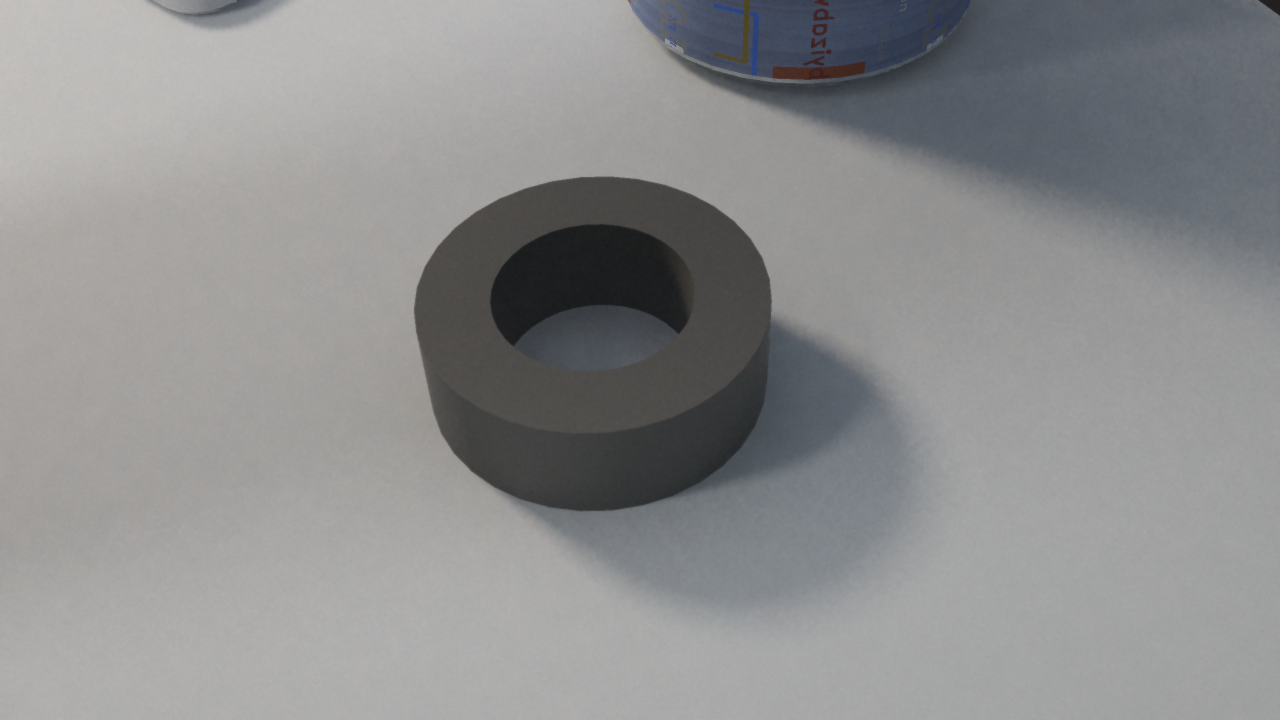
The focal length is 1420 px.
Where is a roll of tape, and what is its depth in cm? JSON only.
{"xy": [610, 413], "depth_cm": 20.5}
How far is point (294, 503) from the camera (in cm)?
21.9
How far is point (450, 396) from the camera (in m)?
0.211
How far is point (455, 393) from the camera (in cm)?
20.9
